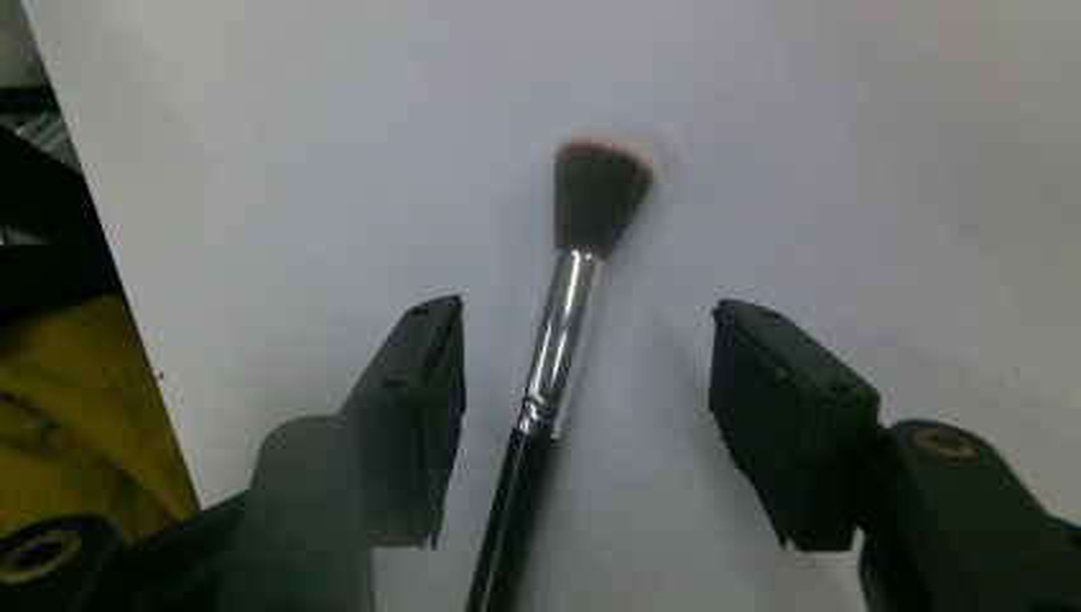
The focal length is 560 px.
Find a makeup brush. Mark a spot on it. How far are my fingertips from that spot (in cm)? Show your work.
Where the fingertips would meet: pixel (583, 347), depth ≈ 11.2 cm
Makeup brush: pixel (602, 169), depth ≈ 14.0 cm
Forward = object depth - fingertip depth = 14.0 - 11.2 = 2.8 cm
Right of the fingertips ≈ 0.7 cm
Down from the fingertips ≈ -4.3 cm
Distance = sqrt(forward^2 + right^2 + down^2) = sqrt(2.8^2 + 0.7^2 + (-4.3)^2) = 5.2 cm
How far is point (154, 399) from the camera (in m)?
0.276
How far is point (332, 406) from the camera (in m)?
0.166
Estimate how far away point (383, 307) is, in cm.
16.7
